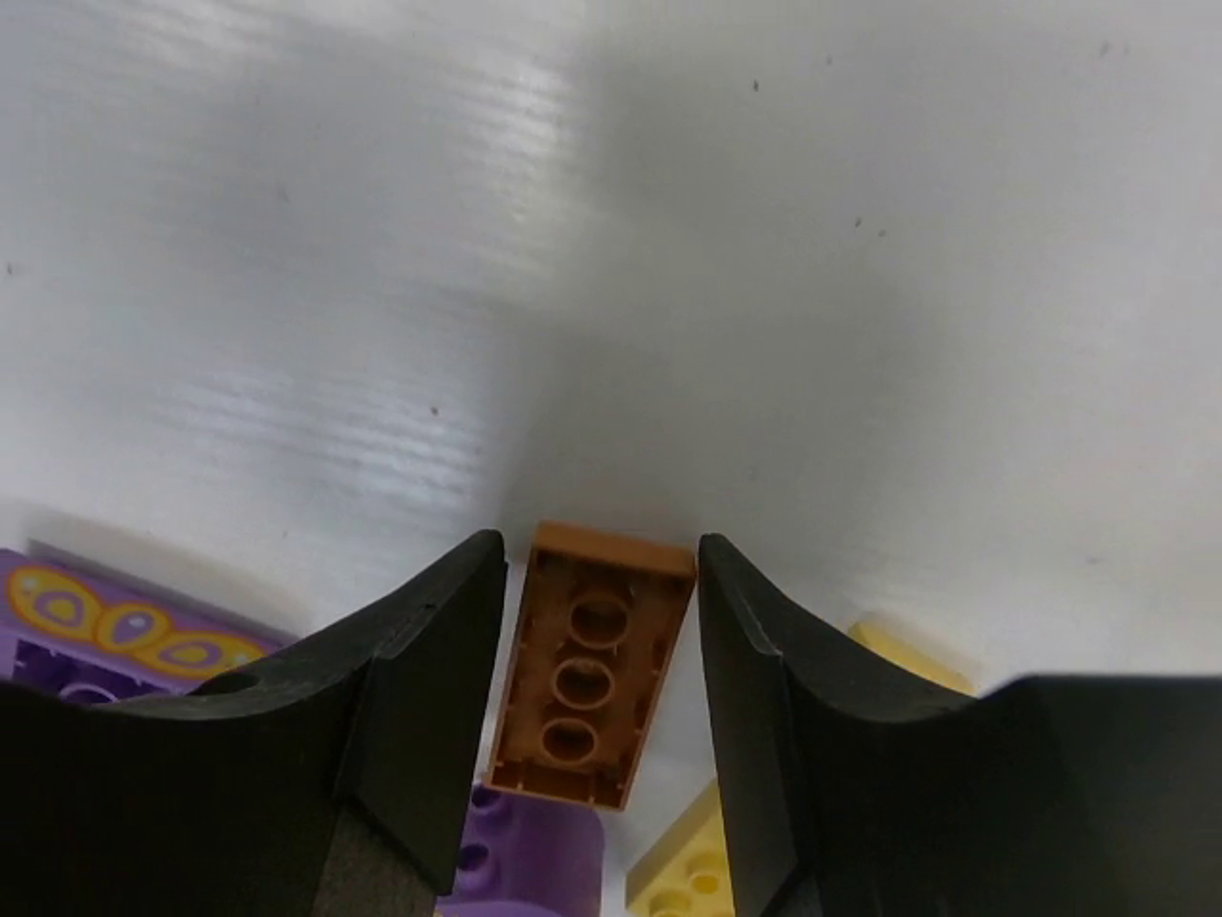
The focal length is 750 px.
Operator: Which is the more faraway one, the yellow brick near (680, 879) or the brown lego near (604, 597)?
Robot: the yellow brick
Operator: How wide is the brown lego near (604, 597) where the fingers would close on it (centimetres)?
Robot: 3.1 cm
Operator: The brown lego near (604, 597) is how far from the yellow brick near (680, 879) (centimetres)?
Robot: 8.7 cm
